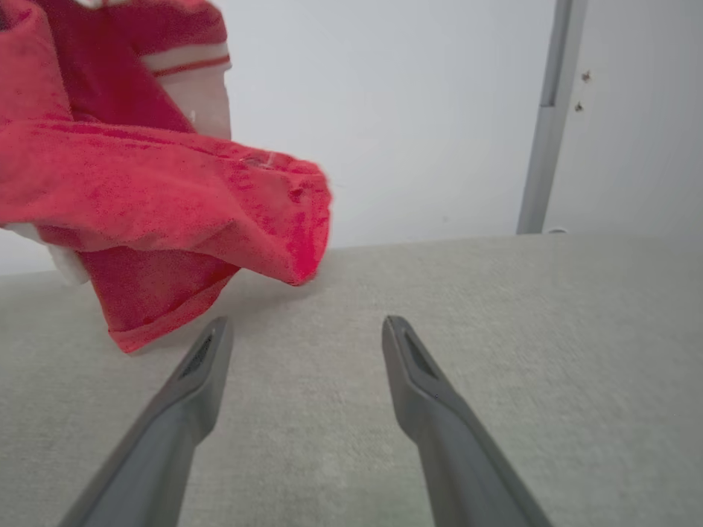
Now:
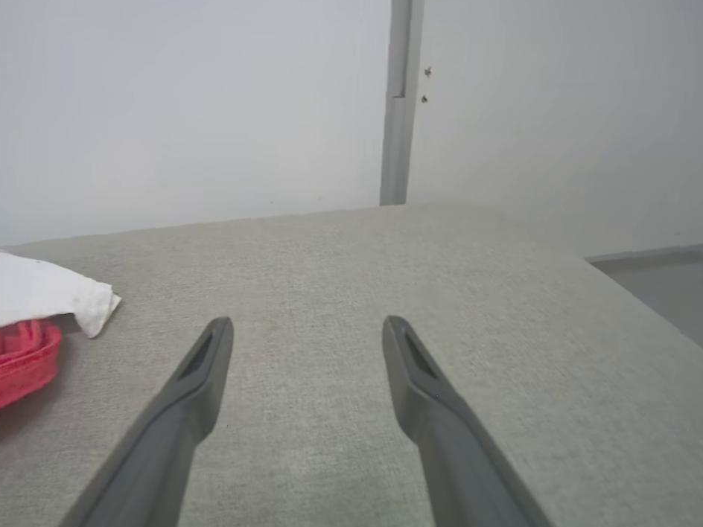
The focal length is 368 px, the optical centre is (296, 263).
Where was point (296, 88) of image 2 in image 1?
[430, 101]
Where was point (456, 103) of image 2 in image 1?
[619, 114]
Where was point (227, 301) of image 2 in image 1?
[379, 356]
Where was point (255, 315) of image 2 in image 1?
hidden
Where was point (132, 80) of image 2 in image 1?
[258, 99]
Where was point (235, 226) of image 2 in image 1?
[367, 257]
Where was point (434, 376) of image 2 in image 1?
on the gripper
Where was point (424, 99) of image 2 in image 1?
[578, 108]
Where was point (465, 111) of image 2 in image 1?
[629, 123]
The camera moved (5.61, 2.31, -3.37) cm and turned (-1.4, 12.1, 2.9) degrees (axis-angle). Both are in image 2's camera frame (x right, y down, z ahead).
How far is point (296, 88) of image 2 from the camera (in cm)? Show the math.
Same point in image 1: (430, 101)
Lens distortion: small
With the camera's turn undone = (430, 101) rotated by (1.4, -12.1, -2.9) degrees = (340, 94)
Parallax in x = 340 - 296 = 44 px
Pixels from centre = 340 - 296 = 44 px
Depth = (focal length · move right - pixels from centre · move ahead) / parallax = (368 · 5.61 - 44 · (-3.37)) / 44 = (2064.48 - (-148.28)) / 44 = 2212.76 / 44 = 50.3 cm
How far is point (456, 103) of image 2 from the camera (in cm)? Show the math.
Same point in image 1: (619, 114)
Lens distortion: too large to triangulate
Depth by eye ≈ 57.8 cm
